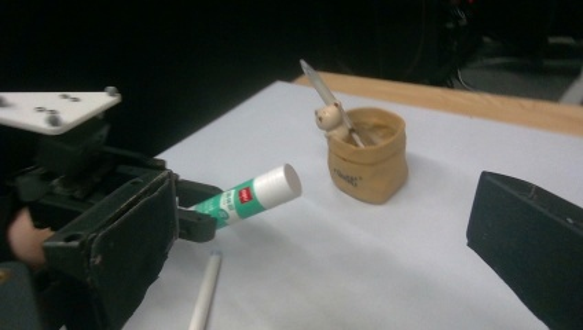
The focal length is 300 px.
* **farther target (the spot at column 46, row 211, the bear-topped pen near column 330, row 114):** The bear-topped pen near column 330, row 114.
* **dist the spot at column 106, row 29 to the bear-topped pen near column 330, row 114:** 0.72 m.
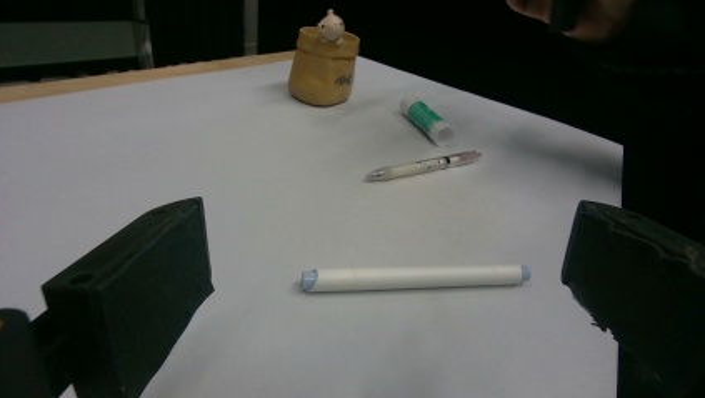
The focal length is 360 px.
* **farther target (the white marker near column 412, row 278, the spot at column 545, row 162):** The spot at column 545, row 162.
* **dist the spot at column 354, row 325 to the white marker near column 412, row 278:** 0.05 m.
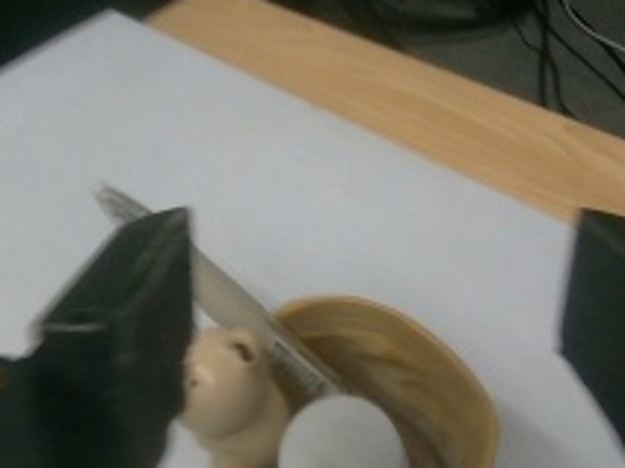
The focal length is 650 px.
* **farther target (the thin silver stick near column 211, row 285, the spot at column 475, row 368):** The spot at column 475, row 368.
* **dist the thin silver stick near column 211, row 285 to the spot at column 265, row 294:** 0.13 m.
